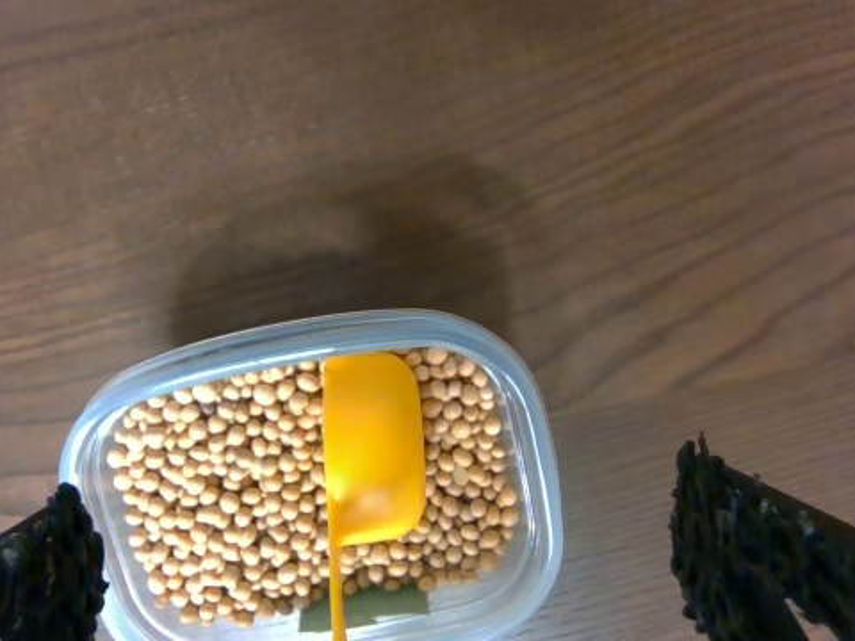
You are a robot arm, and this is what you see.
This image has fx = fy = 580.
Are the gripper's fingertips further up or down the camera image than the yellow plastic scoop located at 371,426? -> In the camera image, the gripper's fingertips appear further down.
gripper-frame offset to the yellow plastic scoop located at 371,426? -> The TCP reaches the yellow plastic scoop located at 371,426 after a tool-frame translation of 0.002 meters right, 0.037 meters down and 0.082 meters forward.
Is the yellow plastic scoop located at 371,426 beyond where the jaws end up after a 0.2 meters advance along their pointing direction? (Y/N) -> N.
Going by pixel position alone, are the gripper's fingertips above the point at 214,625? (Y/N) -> Y.
